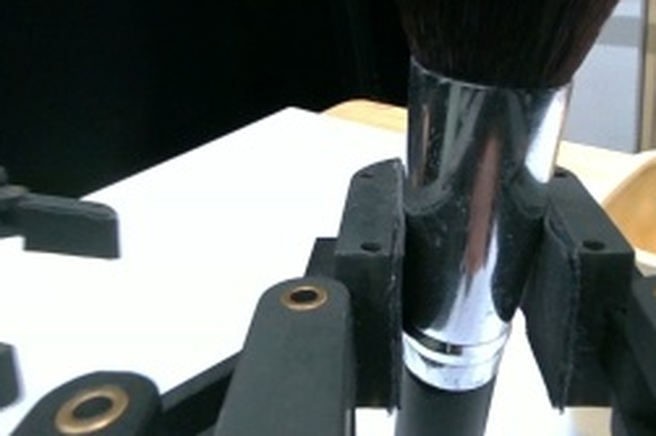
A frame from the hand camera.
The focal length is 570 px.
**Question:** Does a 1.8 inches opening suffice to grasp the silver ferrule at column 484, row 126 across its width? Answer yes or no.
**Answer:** Yes

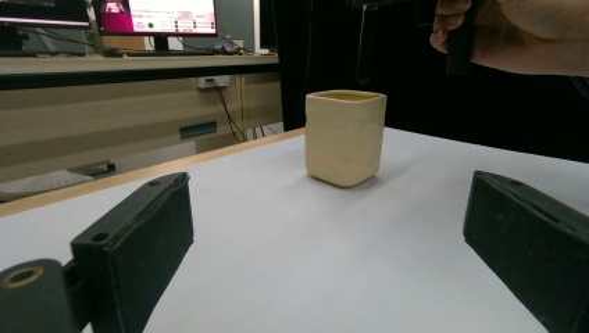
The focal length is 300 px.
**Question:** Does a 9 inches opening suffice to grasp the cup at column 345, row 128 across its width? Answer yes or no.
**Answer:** Yes

